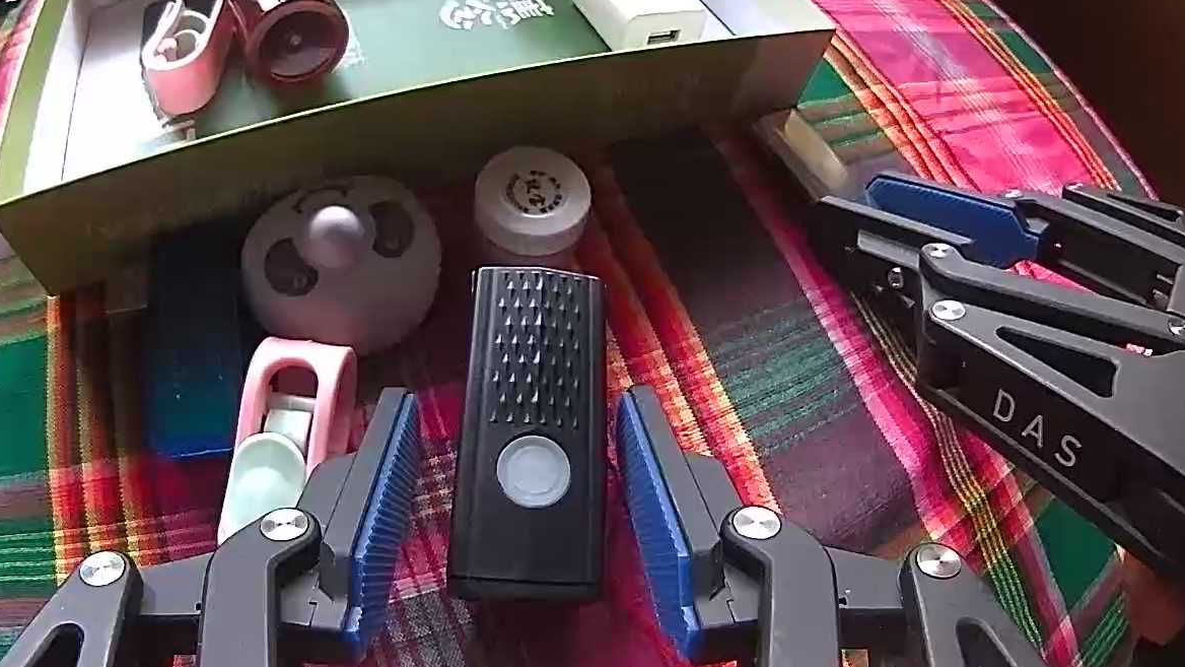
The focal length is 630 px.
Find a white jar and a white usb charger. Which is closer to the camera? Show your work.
White jar: at (531, 202), depth ≈ 14.2 cm
White usb charger: at (637, 1), depth ≈ 18.9 cm
Compare the depths: 14.2 < 18.9
Closer to the camera: white jar
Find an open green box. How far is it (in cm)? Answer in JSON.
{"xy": [412, 153], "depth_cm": 14.5}
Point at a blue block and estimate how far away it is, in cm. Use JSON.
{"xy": [195, 346], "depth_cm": 11.8}
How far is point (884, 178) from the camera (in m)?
0.16
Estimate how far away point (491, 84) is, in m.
0.14
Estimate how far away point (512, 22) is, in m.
0.21
